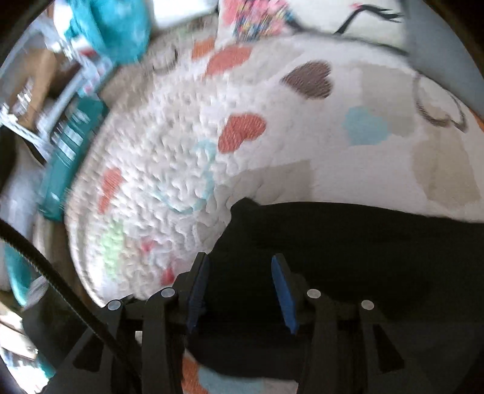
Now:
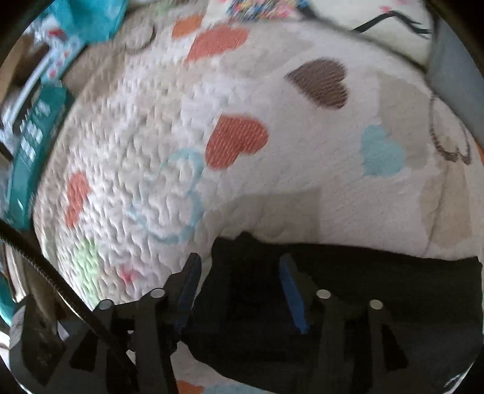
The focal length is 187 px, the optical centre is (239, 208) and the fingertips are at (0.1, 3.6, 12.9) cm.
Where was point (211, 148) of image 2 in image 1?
[222, 139]
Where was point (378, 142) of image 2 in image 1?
[362, 119]
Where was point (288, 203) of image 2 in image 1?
[284, 173]
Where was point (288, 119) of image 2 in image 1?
[283, 111]
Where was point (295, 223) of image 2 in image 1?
[290, 188]
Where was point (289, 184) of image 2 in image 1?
[284, 159]
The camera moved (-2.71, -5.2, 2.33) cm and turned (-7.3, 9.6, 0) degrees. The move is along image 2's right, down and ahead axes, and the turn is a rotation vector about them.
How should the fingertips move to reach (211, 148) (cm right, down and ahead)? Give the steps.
In image 1: (222, 139)
Lens distortion: too large to triangulate
Estimated depth ≈ 17.1 cm
Right of the camera ≈ -2.7 cm
Down from the camera ≈ -5.7 cm
Offset = (right, down, depth) - fingertips = (-2.7, -5.7, 17.1) - (0.1, 3.6, 12.9) = (-2.8, -9.3, 4.2) cm
Between the fingers? no
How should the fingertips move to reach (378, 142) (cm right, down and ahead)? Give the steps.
In image 1: (362, 119)
Lens distortion: large, but it has little effect on this depth
Corrected for the turn = (362, 119) rotated by (7.3, -9.6, 0) degrees = (328, 98)
Shift in x = 328 - 378 = -50 px
Pixels from centre = 328 - 239 = 89 px
Depth = (focal length * move right - pixels from centre * move ahead) / shift = (187 * (-2.71) - 89 * 2.33) / (-50) = (-506.77 - 207.37) / (-50) = -714.14 / (-50) = 14.3 cm
Right of the camera ≈ 14.3 cm
Down from the camera ≈ -6.8 cm
Offset = (right, down, depth) - fingertips = (14.3, -6.8, 14.3) - (0.1, 3.6, 12.9) = (14.2, -10.4, 1.4) cm
Between the fingers? no
